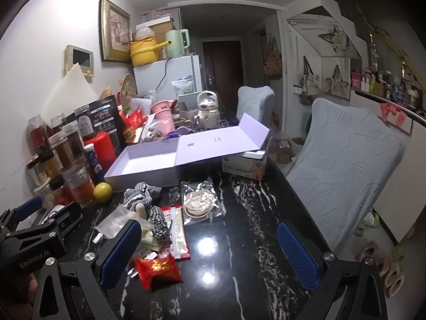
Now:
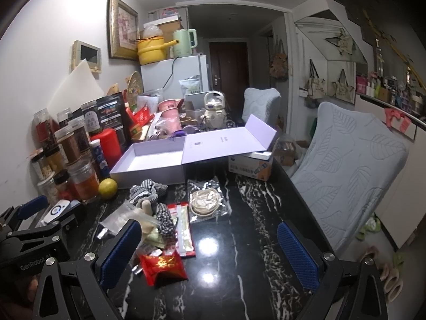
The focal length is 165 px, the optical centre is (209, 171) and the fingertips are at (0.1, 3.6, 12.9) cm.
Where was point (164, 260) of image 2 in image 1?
[159, 263]
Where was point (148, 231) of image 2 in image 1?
[142, 234]
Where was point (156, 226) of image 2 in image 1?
[150, 229]
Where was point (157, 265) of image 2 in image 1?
[151, 268]
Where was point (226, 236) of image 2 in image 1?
[220, 237]
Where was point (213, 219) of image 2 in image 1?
[208, 220]
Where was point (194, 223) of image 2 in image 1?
[188, 225]
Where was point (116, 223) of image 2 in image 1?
[111, 228]
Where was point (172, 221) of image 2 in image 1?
[166, 224]
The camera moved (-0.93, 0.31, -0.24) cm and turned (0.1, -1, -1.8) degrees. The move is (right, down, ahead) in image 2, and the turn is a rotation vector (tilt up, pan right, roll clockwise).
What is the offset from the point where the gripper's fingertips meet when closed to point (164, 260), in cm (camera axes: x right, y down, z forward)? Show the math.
Same point in image 1: (159, 263)
Lens distortion: too large to triangulate
Depth ~ 22.3 cm
Right of the camera ~ -7.0 cm
Down from the camera ~ 13.8 cm
Offset = (right, down, depth) - fingertips = (-7.0, 13.8, 22.3) - (0.1, 3.6, 12.9) = (-7.1, 10.2, 9.4) cm
Between the fingers? no
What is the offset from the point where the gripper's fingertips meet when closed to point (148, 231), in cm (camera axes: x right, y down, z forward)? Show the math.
Same point in image 1: (142, 234)
Lens distortion: too large to triangulate
Depth ~ 26.1 cm
Right of the camera ~ -10.6 cm
Down from the camera ~ 10.4 cm
Offset = (right, down, depth) - fingertips = (-10.6, 10.4, 26.1) - (0.1, 3.6, 12.9) = (-10.7, 6.8, 13.2) cm
Between the fingers? no
